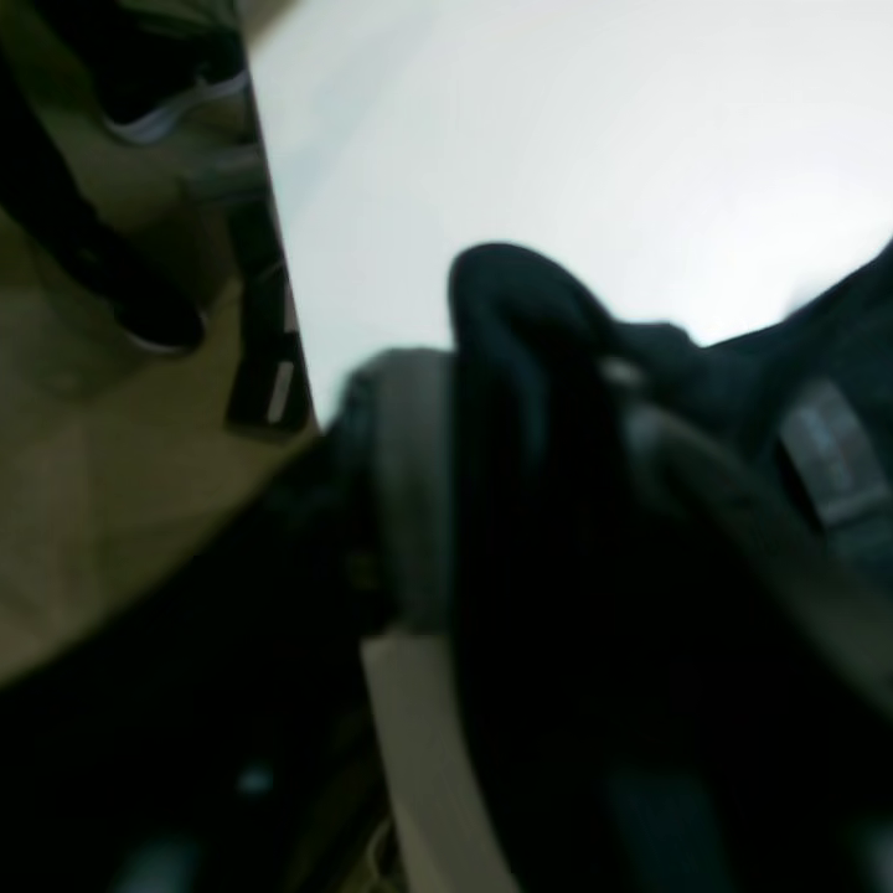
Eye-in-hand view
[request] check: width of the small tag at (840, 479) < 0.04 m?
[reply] Yep
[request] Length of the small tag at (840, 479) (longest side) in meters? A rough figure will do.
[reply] 0.05 m
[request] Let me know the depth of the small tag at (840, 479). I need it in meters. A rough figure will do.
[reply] 0.17 m
